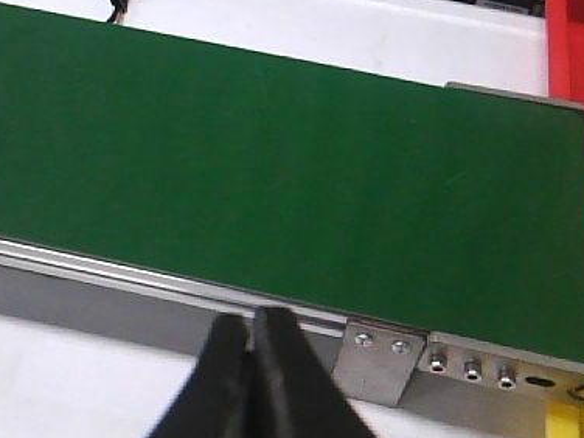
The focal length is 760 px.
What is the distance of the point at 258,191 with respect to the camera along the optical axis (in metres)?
0.358

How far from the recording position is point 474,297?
33.7 cm

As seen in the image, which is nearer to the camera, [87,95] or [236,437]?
[236,437]

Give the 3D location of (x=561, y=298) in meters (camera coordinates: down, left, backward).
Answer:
(0.034, -0.115, -0.341)

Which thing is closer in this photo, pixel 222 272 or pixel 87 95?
pixel 222 272

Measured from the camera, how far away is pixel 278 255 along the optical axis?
339 millimetres

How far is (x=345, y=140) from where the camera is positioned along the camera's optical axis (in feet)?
1.255

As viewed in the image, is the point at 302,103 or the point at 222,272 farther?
the point at 302,103

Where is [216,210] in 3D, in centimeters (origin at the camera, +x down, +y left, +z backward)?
(-0.4, 3.5, -34.9)

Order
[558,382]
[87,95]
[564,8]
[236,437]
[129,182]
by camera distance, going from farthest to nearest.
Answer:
1. [564,8]
2. [87,95]
3. [129,182]
4. [558,382]
5. [236,437]

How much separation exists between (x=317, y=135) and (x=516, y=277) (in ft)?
0.375

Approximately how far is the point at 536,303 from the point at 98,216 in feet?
0.638

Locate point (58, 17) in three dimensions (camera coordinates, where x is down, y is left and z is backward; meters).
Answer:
(-0.112, 0.130, -0.414)

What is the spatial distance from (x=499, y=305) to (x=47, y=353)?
0.214 meters

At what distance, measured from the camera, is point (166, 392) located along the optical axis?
37.3 cm

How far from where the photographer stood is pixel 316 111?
0.392 m

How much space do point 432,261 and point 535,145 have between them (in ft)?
0.312

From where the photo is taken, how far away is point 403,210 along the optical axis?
1.182 feet

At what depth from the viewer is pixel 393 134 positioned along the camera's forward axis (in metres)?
0.388

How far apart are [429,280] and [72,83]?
0.203 meters

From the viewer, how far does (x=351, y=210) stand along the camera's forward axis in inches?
14.07

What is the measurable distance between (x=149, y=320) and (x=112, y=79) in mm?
126

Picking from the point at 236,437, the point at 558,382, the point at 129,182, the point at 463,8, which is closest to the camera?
the point at 236,437
